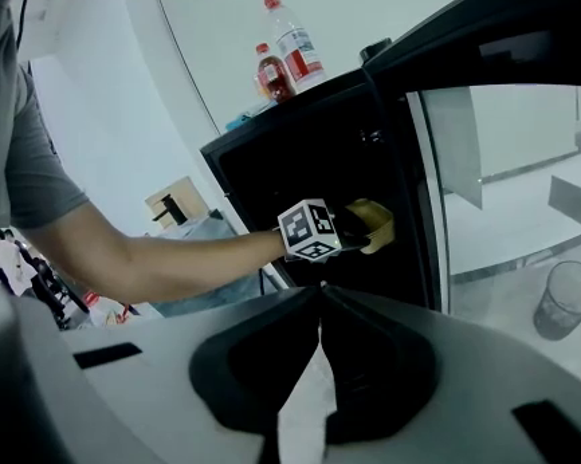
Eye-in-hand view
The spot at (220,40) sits 25.1 inches from the camera.
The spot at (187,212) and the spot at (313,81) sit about 37.0 inches from each other.
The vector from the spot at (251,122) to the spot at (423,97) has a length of 9.6 inches.
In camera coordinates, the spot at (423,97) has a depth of 5.3 inches.
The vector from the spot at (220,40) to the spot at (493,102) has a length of 44.3 inches.
